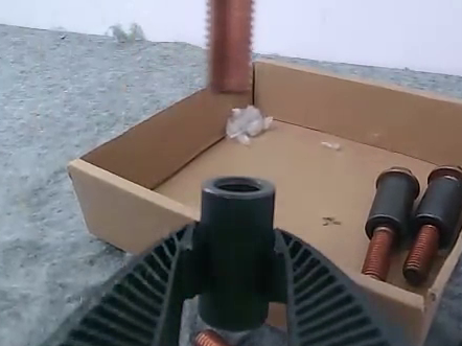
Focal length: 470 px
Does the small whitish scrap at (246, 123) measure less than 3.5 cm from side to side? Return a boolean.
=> true
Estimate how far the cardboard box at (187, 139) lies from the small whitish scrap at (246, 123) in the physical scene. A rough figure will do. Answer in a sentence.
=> The distance of the small whitish scrap at (246, 123) from the cardboard box at (187, 139) is about 5 cm.
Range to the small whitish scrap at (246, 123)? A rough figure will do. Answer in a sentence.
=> The depth of the small whitish scrap at (246, 123) is 32 cm.
